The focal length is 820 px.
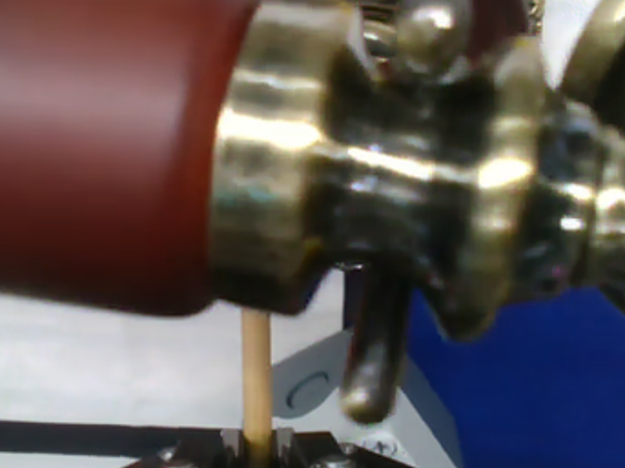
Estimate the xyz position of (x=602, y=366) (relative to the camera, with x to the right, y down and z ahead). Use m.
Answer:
(0.130, 0.060, 0.380)

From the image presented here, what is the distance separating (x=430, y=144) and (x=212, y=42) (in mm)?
18

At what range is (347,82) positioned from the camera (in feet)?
0.21

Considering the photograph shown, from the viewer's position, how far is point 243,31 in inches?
2.51

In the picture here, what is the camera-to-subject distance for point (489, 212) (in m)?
0.06

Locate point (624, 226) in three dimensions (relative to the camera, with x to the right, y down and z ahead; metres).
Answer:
(0.024, -0.001, 0.064)

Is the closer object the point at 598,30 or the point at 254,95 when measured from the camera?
the point at 254,95

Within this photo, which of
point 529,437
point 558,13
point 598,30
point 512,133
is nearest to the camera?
point 512,133

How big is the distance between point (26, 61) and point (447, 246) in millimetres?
35

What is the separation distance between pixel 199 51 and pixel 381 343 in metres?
0.03

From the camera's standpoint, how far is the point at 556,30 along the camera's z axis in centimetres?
31.4

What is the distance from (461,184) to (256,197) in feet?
0.05

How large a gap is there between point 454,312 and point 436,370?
32.8 centimetres

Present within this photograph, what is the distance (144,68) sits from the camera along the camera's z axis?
6.0cm

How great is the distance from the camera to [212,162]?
0.201ft

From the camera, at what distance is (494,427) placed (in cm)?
39.8

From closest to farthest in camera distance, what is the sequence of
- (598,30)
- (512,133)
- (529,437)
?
(512,133), (598,30), (529,437)

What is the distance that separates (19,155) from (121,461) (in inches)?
15.25

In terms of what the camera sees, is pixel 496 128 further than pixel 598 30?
No

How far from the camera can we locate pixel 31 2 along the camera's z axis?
61 millimetres

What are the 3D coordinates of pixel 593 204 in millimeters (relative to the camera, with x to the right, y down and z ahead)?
(21, -2, 64)

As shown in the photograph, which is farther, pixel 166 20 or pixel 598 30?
pixel 598 30

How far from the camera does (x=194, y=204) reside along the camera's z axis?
0.06 meters
